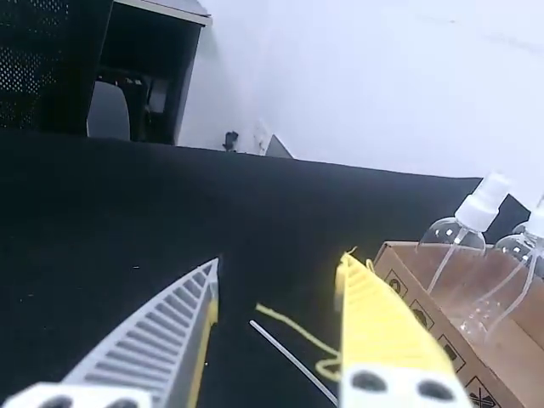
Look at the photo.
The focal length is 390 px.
The Euclidean distance from the surface at x=166, y=155 to the surface at x=351, y=240 measures 0.236 m.
Relative to the camera, the surface at x=378, y=229 sits at a depth of 0.463 m.
The surface at x=20, y=113 lies at roughly 0.447 m from the camera.
Of the surface at x=359, y=161 and the surface at x=351, y=240, the shallower in depth is the surface at x=351, y=240.
Seen from the camera, of the surface at x=518, y=332 and the surface at x=166, y=155 the further one is the surface at x=166, y=155.
